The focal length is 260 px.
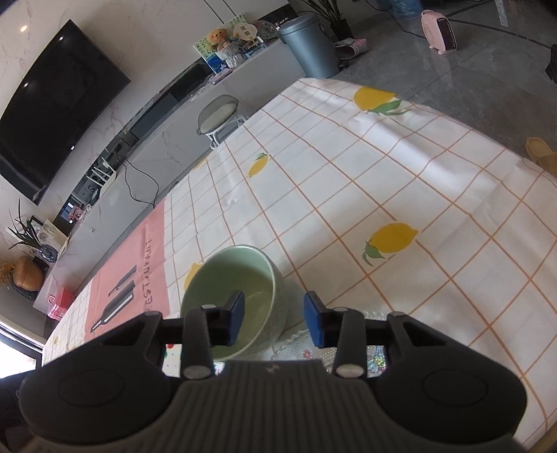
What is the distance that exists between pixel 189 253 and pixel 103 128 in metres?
1.70

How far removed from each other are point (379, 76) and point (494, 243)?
130.9 cm

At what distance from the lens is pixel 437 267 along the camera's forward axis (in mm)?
169

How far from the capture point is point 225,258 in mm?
227

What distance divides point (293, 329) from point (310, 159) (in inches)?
8.07

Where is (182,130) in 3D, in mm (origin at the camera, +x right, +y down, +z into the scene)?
(-563, -642, 1447)

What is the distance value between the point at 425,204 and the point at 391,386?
19.6 cm

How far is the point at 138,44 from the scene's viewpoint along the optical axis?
3.836ft

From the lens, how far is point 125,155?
1.57 m

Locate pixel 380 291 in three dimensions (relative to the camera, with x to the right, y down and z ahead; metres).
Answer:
(0.082, 0.044, 0.187)

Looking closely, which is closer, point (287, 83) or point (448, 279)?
point (448, 279)

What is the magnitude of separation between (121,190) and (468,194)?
5.925 ft

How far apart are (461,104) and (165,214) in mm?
1076

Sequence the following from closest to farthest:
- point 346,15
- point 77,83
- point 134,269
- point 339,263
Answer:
point 339,263 < point 134,269 < point 77,83 < point 346,15

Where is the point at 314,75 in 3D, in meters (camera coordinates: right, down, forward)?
(0.243, -0.957, 1.349)

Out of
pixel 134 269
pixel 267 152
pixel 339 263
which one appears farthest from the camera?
pixel 134 269

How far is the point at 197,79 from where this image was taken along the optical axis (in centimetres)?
152.9

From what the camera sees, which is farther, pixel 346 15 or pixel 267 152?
pixel 346 15

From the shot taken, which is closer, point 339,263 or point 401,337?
point 401,337

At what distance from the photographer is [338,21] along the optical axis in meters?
1.31

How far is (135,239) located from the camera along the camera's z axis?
19.04 inches

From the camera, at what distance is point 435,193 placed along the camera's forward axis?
200 millimetres

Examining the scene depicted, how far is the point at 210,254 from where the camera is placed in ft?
1.05
